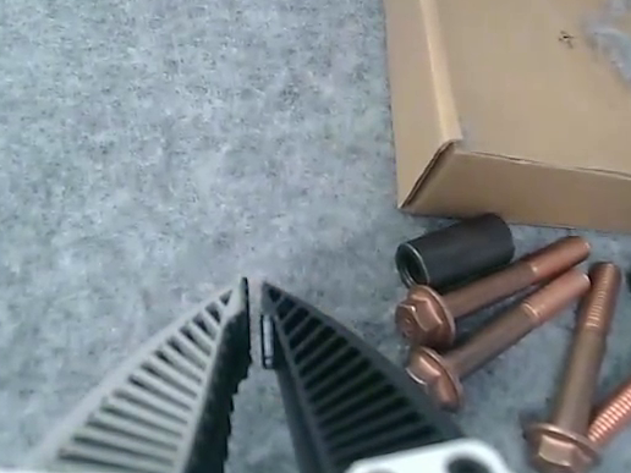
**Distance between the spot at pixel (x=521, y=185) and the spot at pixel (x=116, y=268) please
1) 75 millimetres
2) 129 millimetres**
2

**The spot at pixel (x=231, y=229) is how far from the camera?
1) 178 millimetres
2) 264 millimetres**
1

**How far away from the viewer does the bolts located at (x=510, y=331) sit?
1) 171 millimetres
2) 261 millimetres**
1

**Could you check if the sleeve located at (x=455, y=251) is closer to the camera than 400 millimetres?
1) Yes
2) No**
1

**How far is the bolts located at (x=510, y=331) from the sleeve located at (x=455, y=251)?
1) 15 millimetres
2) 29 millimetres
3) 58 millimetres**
2

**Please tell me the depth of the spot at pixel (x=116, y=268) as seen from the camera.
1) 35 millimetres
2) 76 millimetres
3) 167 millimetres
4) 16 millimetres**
3

